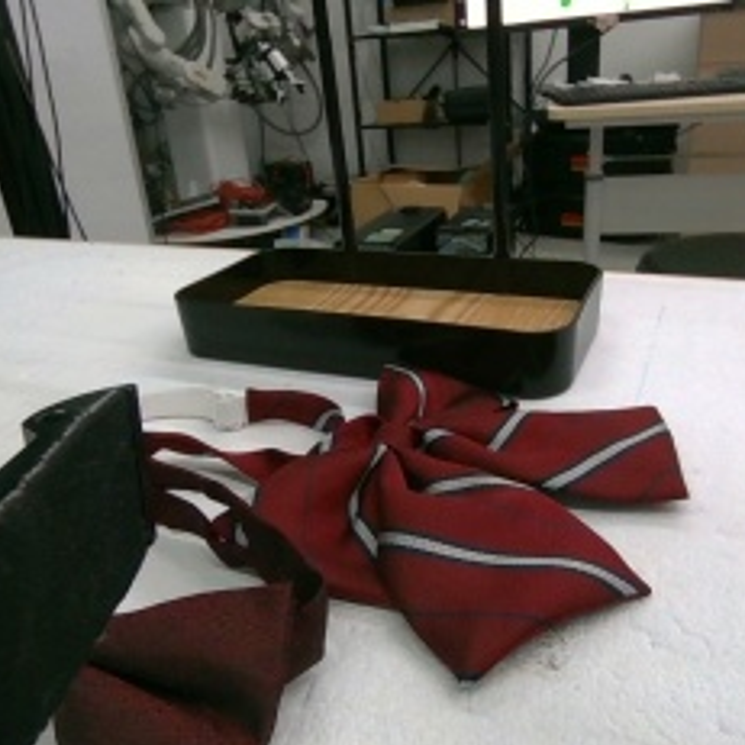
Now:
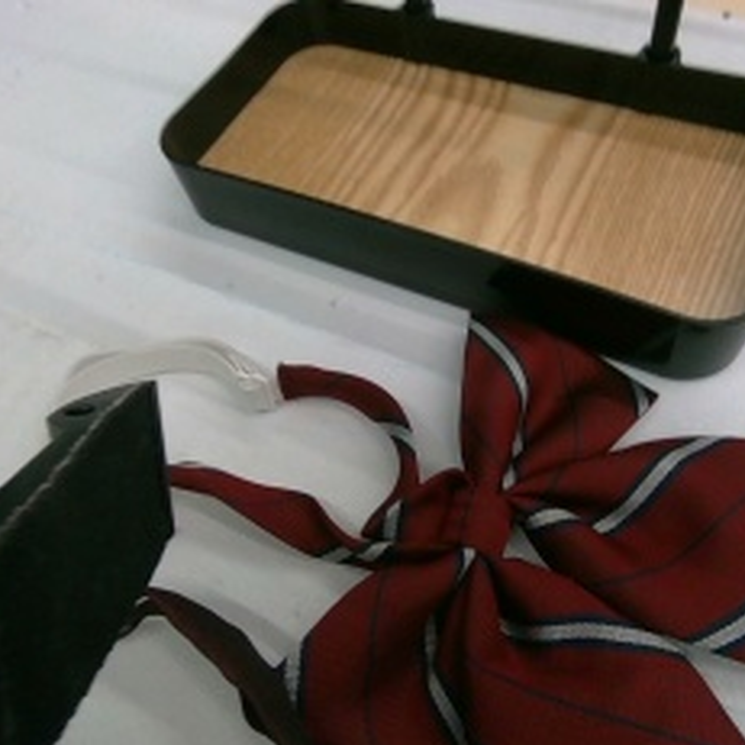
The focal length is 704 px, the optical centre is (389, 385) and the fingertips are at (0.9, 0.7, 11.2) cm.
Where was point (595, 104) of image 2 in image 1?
[467, 293]
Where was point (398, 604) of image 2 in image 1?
[330, 471]
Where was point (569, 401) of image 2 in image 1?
[455, 400]
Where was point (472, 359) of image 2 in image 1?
[385, 375]
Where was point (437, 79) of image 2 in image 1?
[364, 289]
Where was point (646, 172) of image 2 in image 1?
[503, 314]
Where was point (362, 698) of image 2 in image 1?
[303, 515]
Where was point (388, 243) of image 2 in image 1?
[334, 335]
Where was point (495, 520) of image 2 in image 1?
[403, 439]
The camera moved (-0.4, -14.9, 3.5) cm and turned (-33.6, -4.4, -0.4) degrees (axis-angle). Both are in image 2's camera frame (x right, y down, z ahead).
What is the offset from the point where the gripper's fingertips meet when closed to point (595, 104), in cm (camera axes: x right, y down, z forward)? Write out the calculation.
Same point in image 1: (467, 293)
Lens distortion: small
With the camera's turn undone = (467, 293) rotated by (33.6, 4.4, 0.4) degrees = (561, -233)
Shift in y = -233 - 104 = -337 px
Pixels from centre = -233 - 385 = -618 px
Depth = (focal length * move down - pixels from centre * move ahead) / shift = (704 * (-14.9) - (-618) * 3.5) / (-337) = (-10489.6 - (-2163)) / (-337) = -8326.6 / (-337) = 24.7 cm
Right of the camera = (x - centre x) * depth / focal length = (595 - 389) * 24.7 / 704 = 7.2 cm
Down from the camera = (y - centre y) * depth / focal length = (104 - 385) * 24.7 / 704 = -9.9 cm
Offset = (right, down, depth) - fingertips = (7.2, -9.9, 24.7) - (0.9, 0.7, 11.2) = (6.3, -10.6, 13.5) cm
Is that point where the fingertips would close? no
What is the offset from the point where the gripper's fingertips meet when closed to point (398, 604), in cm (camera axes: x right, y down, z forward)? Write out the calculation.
Same point in image 1: (330, 471)
Lens distortion: small
With the camera's turn undone = (330, 471) rotated by (33.6, 4.4, 0.4) degrees = (383, 32)
Shift in y = 32 - 604 = -572 px
Pixels from centre = 32 - 385 = -353 px
Depth = (focal length * move down - pixels from centre * move ahead) / shift = (704 * (-14.9) - (-353) * 3.5) / (-572) = (-10489.6 - (-1235.5)) / (-572) = -9254.1 / (-572) = 16.2 cm
Right of the camera = (x - centre x) * depth / focal length = (398 - 389) * 16.2 / 704 = 0.2 cm
Down from the camera = (y - centre y) * depth / focal length = (604 - 385) * 16.2 / 704 = 5.0 cm
Offset = (right, down, depth) - fingertips = (0.2, 5.0, 16.2) - (0.9, 0.7, 11.2) = (-0.7, 4.3, 5.0) cm
Is that point where the fingertips would close? no
